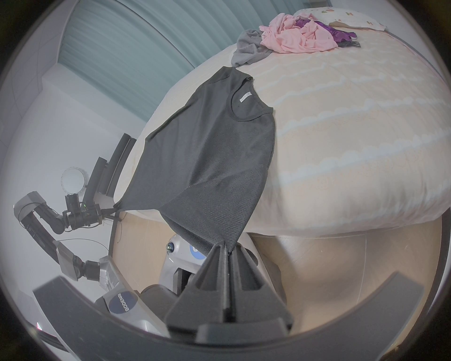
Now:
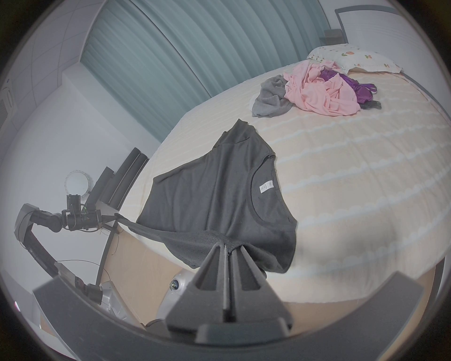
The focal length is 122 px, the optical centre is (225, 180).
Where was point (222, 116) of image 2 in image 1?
[204, 76]
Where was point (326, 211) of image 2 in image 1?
[309, 114]
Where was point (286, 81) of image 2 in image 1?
[262, 32]
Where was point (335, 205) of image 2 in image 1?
[317, 108]
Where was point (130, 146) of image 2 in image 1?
[120, 133]
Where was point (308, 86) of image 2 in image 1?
[283, 32]
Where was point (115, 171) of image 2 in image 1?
[108, 160]
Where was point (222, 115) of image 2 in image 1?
[204, 76]
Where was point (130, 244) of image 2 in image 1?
[132, 227]
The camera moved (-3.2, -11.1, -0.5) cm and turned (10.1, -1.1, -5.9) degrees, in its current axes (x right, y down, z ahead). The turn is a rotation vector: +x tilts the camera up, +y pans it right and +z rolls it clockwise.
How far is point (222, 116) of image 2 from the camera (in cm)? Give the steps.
In image 1: (204, 76)
Lens distortion: too large to triangulate
Estimated depth ≈ 63.9 cm
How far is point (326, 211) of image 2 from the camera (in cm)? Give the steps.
In image 1: (309, 114)
Lens distortion: too large to triangulate
Estimated depth ≈ 16.5 cm
